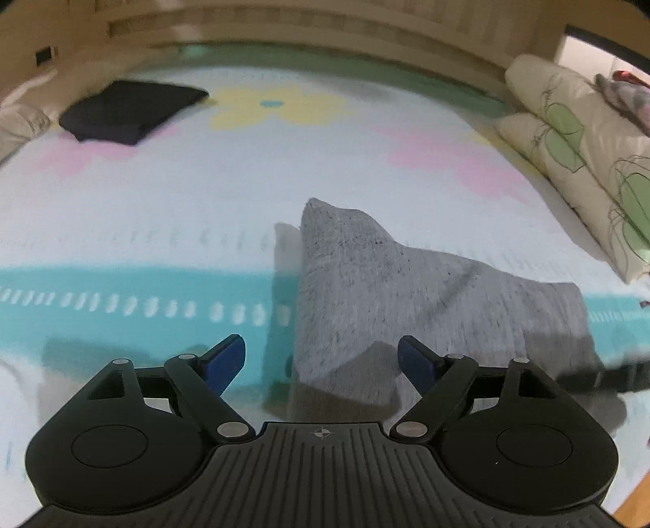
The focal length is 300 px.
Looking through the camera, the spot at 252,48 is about 33.1 inches away.
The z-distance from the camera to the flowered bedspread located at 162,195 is 11.3 inches.
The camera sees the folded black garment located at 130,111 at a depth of 14.7 inches.
